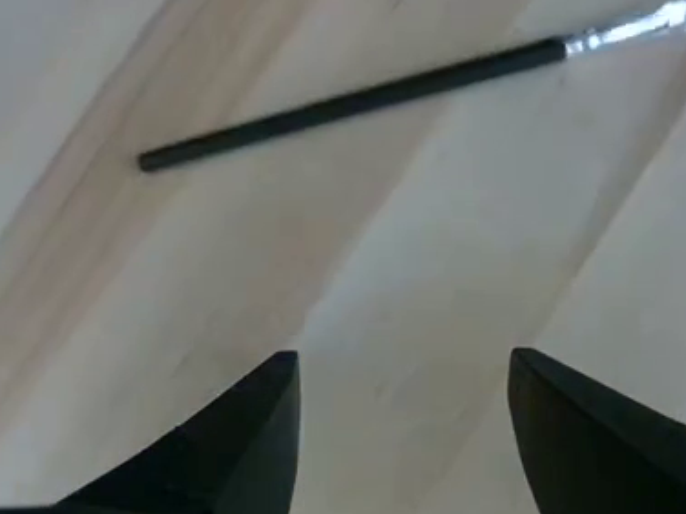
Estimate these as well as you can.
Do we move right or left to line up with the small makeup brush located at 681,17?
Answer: right
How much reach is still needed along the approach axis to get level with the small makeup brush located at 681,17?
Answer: 6.0 centimetres
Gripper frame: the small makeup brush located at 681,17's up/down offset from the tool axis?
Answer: up: 6.6 centimetres
